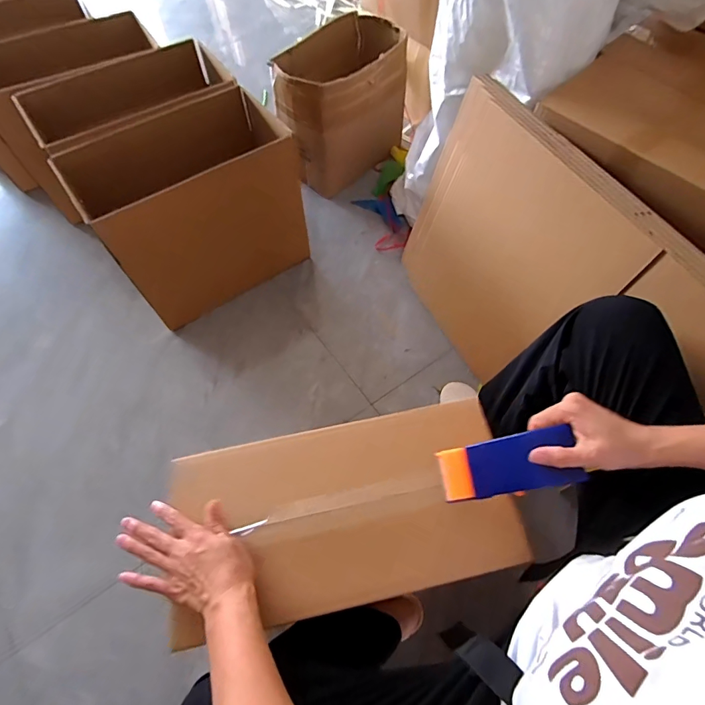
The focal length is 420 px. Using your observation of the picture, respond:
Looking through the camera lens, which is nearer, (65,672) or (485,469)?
(485,469)

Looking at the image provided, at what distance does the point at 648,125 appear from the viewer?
0.674 m

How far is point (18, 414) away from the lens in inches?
36.21

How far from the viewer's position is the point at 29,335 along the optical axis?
1.018m

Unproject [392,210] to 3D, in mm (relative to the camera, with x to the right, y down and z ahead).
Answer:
(119, -404, 1220)

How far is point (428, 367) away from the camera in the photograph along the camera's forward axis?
990 mm

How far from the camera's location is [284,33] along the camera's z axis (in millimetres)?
2027

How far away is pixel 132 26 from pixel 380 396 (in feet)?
3.509

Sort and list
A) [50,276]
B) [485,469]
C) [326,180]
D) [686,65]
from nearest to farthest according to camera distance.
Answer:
1. [485,469]
2. [686,65]
3. [50,276]
4. [326,180]

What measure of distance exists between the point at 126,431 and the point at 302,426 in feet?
1.187

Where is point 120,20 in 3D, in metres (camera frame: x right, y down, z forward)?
(-0.553, -0.792, 1.046)

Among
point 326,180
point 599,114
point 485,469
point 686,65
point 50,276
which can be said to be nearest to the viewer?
point 485,469

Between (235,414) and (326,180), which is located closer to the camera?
(235,414)

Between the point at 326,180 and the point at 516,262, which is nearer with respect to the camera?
the point at 516,262

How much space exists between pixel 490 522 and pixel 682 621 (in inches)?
10.43

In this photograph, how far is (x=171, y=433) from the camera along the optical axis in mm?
894

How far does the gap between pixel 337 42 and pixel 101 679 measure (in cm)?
146.1

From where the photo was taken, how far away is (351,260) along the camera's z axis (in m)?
1.087

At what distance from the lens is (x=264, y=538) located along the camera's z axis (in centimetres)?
47.5

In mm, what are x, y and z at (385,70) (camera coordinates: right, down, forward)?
(85, -698, 1066)

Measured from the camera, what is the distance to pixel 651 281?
584mm

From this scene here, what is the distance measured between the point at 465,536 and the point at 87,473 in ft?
2.475

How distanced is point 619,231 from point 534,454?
1.356 feet
